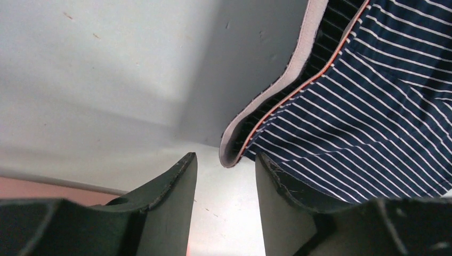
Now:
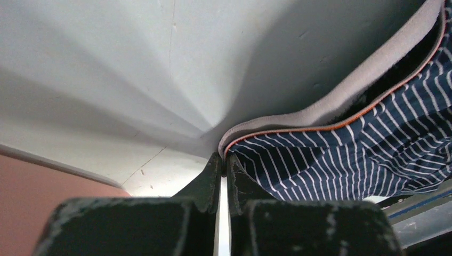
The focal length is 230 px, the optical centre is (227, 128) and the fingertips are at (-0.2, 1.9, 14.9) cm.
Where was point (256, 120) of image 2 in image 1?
[250, 106]
